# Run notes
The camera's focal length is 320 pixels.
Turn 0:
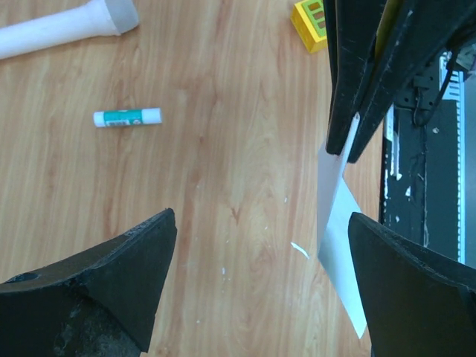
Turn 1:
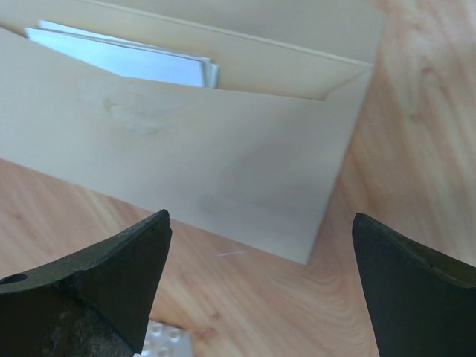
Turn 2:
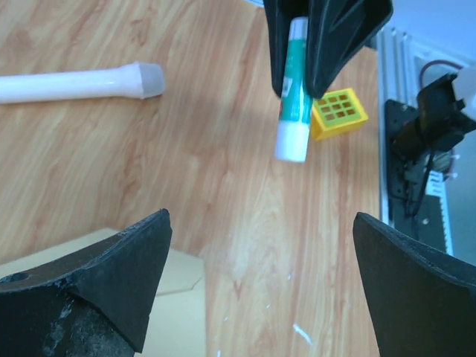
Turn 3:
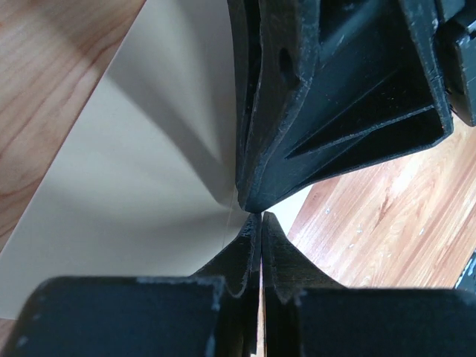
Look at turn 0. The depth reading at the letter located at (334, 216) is 15.2cm.
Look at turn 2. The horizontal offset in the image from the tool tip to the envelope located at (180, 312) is 9.5cm left.
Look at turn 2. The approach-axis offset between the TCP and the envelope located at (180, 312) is 3.3cm.
